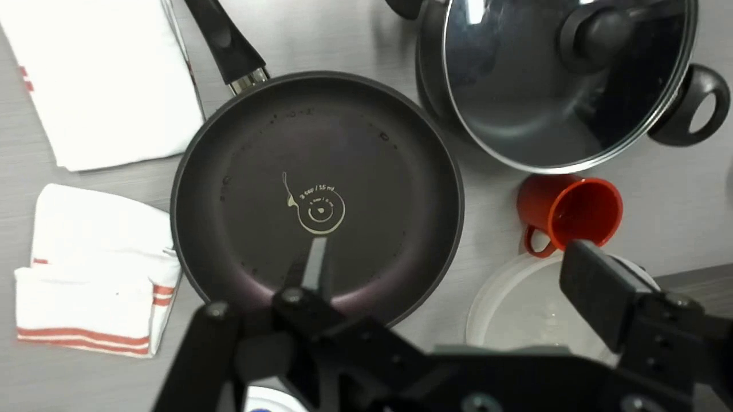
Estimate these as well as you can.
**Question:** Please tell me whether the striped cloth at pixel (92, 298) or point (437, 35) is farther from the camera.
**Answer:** striped cloth at pixel (92, 298)

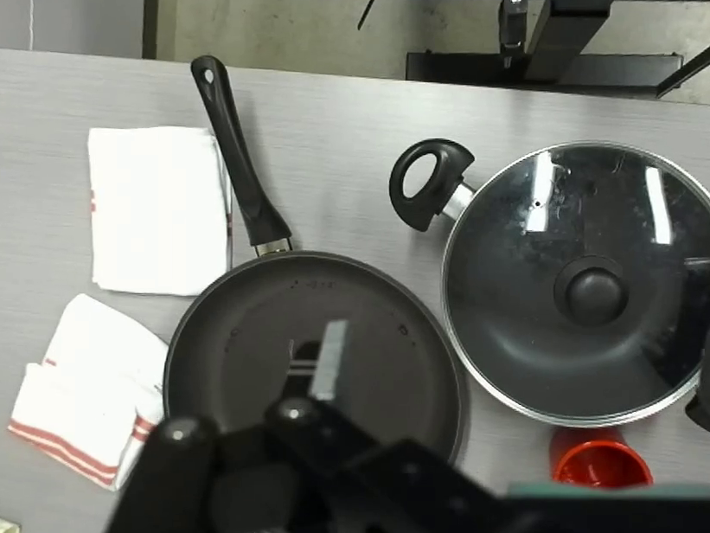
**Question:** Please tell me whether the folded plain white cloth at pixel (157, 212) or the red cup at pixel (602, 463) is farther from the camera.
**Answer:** folded plain white cloth

